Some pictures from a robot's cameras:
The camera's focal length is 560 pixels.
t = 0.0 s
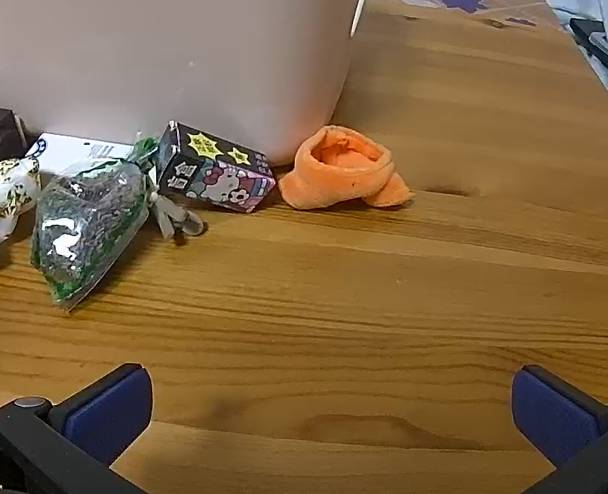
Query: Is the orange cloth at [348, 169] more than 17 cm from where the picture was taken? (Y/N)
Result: Y
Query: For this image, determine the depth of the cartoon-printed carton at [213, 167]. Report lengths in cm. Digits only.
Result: 25.4
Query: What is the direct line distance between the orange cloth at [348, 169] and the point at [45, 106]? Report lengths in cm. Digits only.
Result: 17.1
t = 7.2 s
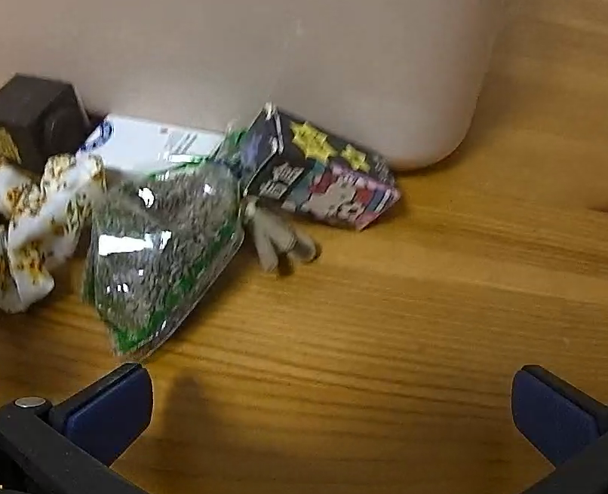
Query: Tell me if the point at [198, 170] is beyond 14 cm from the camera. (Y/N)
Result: Y
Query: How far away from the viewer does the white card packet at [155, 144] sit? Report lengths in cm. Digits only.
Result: 23.1
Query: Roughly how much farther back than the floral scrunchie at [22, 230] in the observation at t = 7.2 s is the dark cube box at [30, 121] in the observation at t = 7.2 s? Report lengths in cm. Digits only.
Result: 3.4
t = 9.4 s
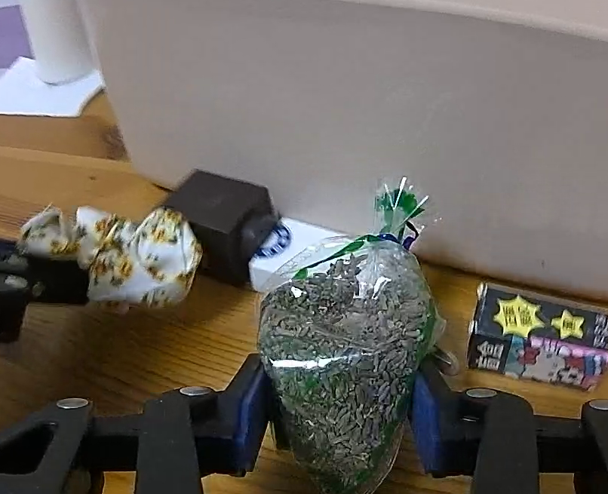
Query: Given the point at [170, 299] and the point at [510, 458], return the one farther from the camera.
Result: point at [170, 299]
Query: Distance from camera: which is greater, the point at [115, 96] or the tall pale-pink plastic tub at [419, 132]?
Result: point at [115, 96]
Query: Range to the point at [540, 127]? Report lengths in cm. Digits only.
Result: 16.8
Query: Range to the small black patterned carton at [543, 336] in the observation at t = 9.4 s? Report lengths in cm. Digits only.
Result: 18.3
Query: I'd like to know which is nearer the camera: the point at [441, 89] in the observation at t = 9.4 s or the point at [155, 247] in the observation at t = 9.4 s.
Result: point at [441, 89] in the observation at t = 9.4 s
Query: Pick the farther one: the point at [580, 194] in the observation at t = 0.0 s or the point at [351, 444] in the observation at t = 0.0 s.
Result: point at [580, 194] in the observation at t = 0.0 s
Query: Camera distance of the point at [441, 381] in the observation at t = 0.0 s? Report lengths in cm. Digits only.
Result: 22.3
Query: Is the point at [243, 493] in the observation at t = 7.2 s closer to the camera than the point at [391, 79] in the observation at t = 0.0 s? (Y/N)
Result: Y
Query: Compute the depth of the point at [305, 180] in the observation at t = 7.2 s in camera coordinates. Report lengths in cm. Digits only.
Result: 19.0
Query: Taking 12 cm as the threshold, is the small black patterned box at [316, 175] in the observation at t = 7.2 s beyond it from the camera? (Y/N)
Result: Y
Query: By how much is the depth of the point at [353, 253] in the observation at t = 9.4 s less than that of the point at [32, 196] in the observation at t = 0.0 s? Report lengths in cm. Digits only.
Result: 10.7
